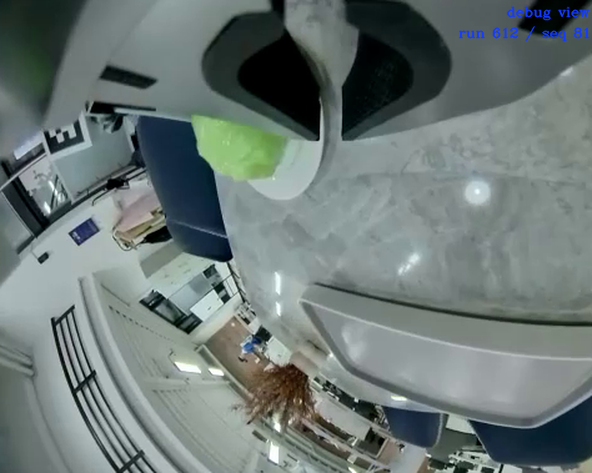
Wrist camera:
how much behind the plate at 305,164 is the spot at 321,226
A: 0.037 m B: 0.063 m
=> A: 0.037 m
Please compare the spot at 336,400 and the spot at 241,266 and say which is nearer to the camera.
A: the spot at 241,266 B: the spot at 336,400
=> A: the spot at 241,266
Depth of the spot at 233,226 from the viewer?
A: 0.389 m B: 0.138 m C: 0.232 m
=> A: 0.389 m
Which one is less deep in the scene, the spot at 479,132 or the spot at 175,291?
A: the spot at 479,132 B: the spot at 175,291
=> A: the spot at 479,132
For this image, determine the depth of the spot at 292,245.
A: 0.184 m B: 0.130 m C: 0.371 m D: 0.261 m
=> D: 0.261 m
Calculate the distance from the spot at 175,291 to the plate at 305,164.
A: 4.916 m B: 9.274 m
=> A: 4.916 m
